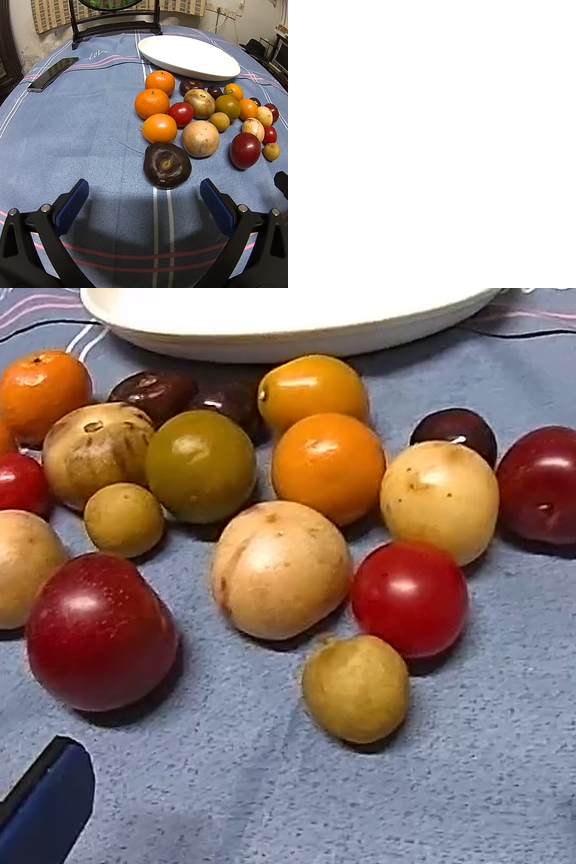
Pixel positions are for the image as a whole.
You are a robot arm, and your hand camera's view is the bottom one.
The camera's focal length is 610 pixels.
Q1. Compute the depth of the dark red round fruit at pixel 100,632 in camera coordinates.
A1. 13.5 cm.

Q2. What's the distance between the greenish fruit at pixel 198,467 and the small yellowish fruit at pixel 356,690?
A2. 9.1 cm.

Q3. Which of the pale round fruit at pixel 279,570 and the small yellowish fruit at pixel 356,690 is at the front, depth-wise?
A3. The small yellowish fruit.

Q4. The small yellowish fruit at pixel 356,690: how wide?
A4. 2.6 cm.

